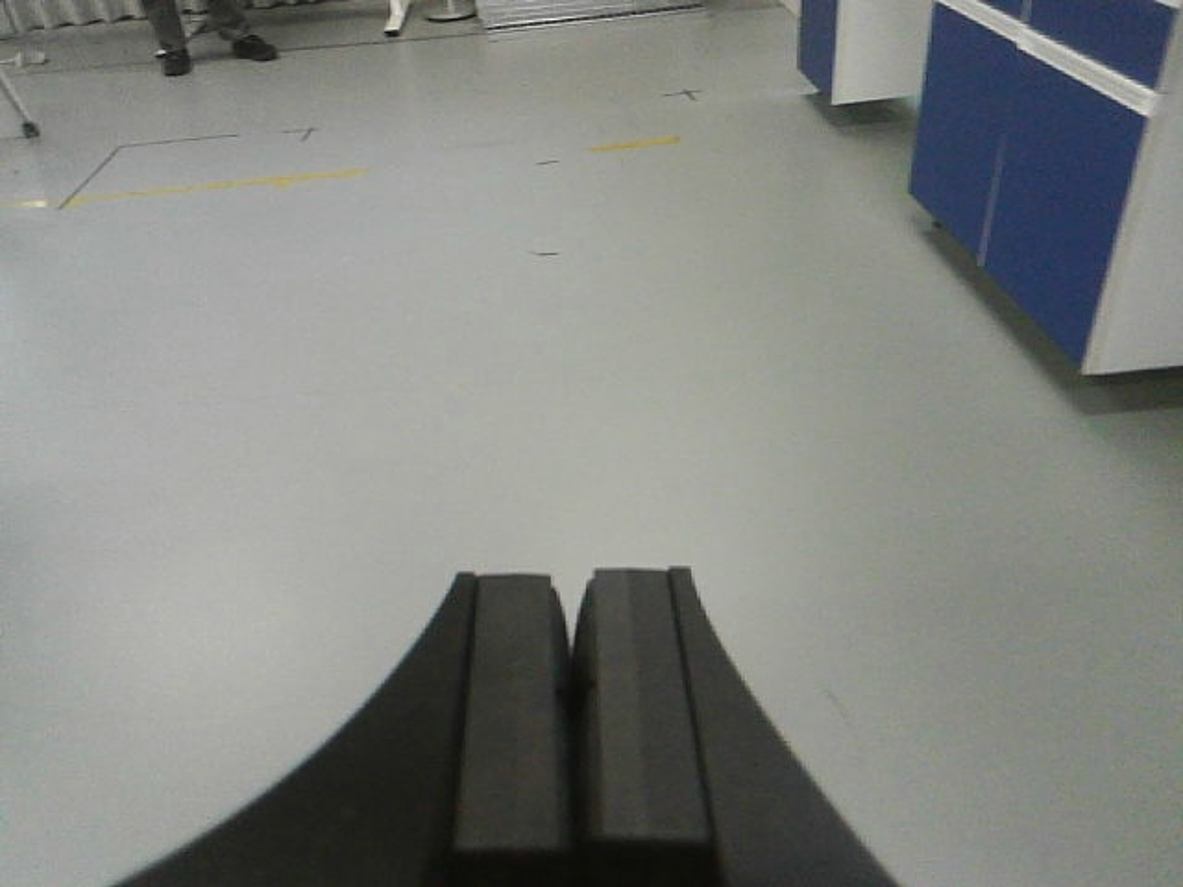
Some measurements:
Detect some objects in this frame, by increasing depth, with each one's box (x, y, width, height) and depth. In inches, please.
blue and white cabinet: [911, 0, 272, 373]; 60.5 in
blue and white cabinet: [797, 0, 135, 105]; 103.2 in
black shoe: [155, 48, 37, 28]; 155.7 in

